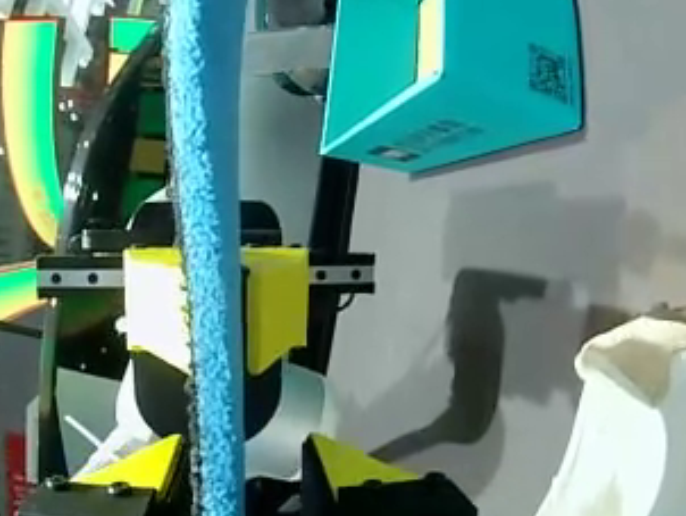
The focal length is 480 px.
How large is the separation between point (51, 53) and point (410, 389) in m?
7.05

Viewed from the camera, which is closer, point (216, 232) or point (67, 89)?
point (216, 232)

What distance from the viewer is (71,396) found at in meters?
2.37

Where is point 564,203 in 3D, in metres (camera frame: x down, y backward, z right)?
(-0.046, -0.380, 0.191)

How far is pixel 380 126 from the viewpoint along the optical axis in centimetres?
46.6

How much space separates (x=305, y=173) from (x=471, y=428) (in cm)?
220.7

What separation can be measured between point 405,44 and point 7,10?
23.785 feet

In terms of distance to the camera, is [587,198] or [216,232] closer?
[216,232]

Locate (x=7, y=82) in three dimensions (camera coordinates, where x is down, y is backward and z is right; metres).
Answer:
(-2.568, -5.270, -4.596)

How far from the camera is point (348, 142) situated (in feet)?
1.84

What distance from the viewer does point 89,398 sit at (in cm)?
240.0

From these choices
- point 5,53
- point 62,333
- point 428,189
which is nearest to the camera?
point 428,189

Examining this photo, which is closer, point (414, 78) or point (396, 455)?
point (396, 455)

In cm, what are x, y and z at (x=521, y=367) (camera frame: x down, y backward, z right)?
(9.4, -40.4, 16.3)

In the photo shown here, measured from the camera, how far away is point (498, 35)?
32.8 cm

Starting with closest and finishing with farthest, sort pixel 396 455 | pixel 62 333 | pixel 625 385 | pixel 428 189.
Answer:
1. pixel 625 385
2. pixel 396 455
3. pixel 428 189
4. pixel 62 333

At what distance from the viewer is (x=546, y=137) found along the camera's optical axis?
0.40 m

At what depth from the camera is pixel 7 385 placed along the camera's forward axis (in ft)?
17.84

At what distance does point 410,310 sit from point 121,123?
232.1 cm

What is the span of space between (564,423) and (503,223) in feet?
0.68

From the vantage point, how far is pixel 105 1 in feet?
19.88

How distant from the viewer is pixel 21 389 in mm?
5575

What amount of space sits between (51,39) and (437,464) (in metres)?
7.27
